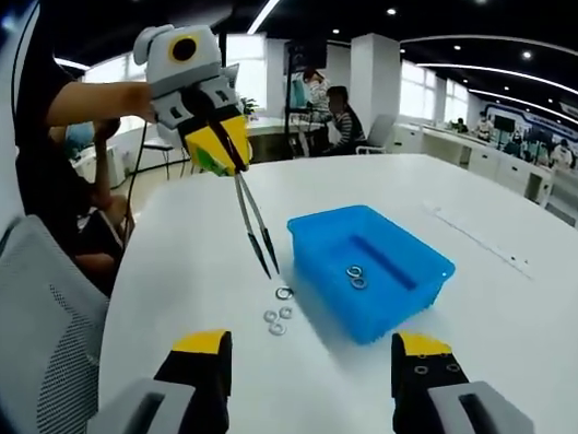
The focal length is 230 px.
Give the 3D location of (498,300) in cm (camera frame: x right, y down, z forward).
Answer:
(26.5, 10.4, 18.8)

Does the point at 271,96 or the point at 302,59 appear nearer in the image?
the point at 302,59

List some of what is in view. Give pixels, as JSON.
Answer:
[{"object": "container", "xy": [400, 293]}, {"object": "grey mesh chair", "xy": [39, 337]}]

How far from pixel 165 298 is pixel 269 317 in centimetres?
12.9

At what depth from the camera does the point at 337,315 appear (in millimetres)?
211

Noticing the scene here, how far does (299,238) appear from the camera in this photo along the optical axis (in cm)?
25.3

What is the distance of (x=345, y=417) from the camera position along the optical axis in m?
0.118

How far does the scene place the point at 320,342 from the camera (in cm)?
18.5

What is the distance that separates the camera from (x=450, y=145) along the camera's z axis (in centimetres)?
259.9

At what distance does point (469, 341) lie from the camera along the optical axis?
6.03 inches

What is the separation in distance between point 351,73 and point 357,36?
33.30 inches

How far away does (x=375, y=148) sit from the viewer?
6.551 feet

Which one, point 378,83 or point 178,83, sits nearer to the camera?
point 178,83

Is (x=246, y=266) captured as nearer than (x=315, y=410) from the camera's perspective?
No

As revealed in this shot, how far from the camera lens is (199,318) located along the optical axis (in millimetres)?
211

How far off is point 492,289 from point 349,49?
520.6 cm

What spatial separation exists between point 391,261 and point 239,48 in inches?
180.43

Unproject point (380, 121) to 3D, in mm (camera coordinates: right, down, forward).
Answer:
(954, -1037, 2186)
